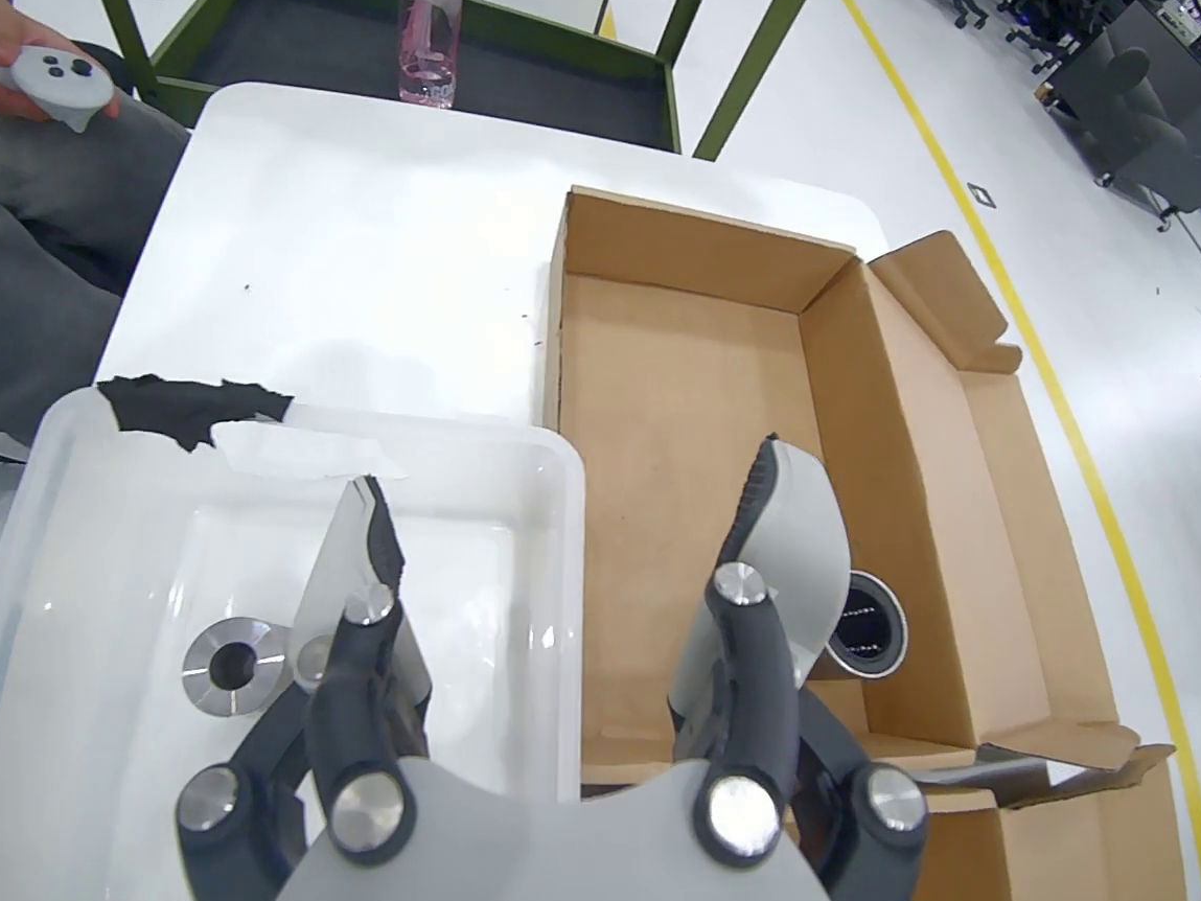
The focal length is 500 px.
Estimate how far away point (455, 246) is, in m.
0.36
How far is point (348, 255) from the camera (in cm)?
33.7
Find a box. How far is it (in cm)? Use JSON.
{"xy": [677, 376], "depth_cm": 35.5}
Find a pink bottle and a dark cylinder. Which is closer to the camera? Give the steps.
Pink bottle: at (425, 21), depth ≈ 57.0 cm
Dark cylinder: at (867, 631), depth ≈ 24.9 cm
Depths: 24.9 < 57.0
Closer: dark cylinder
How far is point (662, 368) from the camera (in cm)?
35.5
